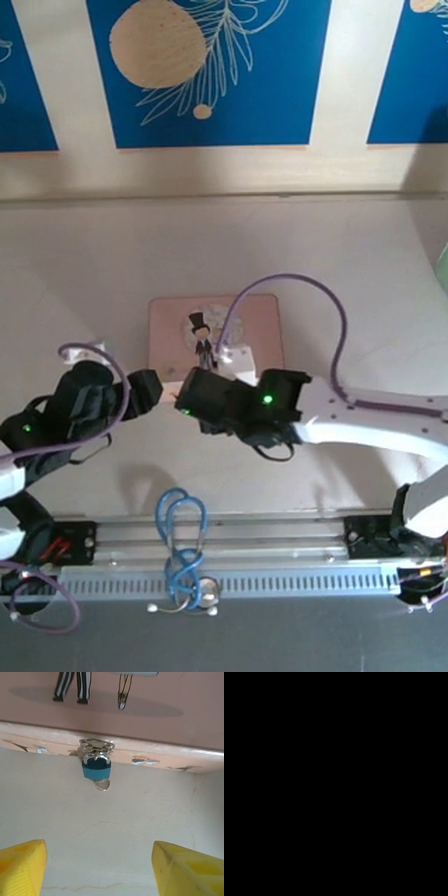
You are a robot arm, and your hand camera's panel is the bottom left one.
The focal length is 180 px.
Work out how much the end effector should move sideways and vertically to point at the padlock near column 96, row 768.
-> 0.3 centimetres to the left and 1.6 centimetres up
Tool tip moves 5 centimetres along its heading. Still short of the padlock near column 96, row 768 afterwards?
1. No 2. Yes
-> 2.
